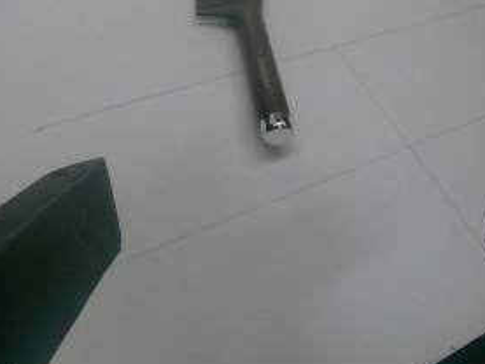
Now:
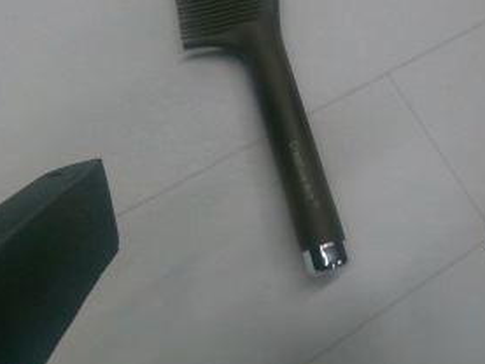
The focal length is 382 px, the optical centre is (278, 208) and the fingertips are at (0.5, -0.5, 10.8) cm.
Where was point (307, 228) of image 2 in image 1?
[263, 104]
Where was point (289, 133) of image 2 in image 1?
[258, 55]
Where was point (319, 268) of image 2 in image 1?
[269, 128]
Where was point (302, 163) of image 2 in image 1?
[264, 70]
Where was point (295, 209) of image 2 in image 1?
[256, 97]
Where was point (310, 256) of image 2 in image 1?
[264, 120]
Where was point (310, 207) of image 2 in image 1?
[267, 92]
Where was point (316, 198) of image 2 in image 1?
[271, 87]
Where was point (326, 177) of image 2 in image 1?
[281, 81]
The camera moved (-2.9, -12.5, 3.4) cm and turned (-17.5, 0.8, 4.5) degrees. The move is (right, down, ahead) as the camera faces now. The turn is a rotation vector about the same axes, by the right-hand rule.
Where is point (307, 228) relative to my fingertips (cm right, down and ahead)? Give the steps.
In image 1: (263, 104)
Lens distortion: small
Without the rotation = (263, 104) rotated by (17.5, -0.8, -4.5) degrees = (241, -35)
Shift in y = -35 - 228 = -263 px
Pixels from centre = -35 - 208 = -243 px
Depth = (focal length · move down - pixels from centre · move ahead) / shift = (382 · (-12.5) - (-243) · 3.4) / (-263) = (-4775 - (-826.2)) / (-263) = -3948.8 / (-263) = 15.0 cm
Right of the camera = (x - centre x) · depth / focal length = (307 - 278) · 15.0 / 382 = 1.1 cm
Down from the camera = (y - centre y) · depth / focal length = (228 - 208) · 15.0 / 382 = 0.8 cm
Offset = (right, down, depth) - fingertips = (1.1, 0.8, 15.0) - (0.5, -0.5, 10.8) = (0.6, 1.3, 4.2) cm
Between the fingers? no
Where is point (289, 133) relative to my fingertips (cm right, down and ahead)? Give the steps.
In image 1: (258, 55)
Lens distortion: small
Without the rotation = (258, 55) rotated by (17.5, -0.8, -4.5) degrees = (229, -102)
Shift in y = -102 - 133 = -235 px
Pixels from centre = -102 - 208 = -310 px
Depth = (focal length · move down - pixels from centre · move ahead) / shift = (382 · (-12.5) - (-310) · 3.4) / (-235) = (-4775 - (-1054)) / (-235) = -3721 / (-235) = 15.8 cm
Right of the camera = (x - centre x) · depth / focal length = (289 - 278) · 15.8 / 382 = 0.5 cm
Down from the camera = (y - centre y) · depth / focal length = (133 - 208) · 15.8 / 382 = -3.1 cm
Offset = (right, down, depth) - fingertips = (0.5, -3.1, 15.8) - (0.5, -0.5, 10.8) = (0.0, -2.6, 5.0) cm
Between the fingers? no
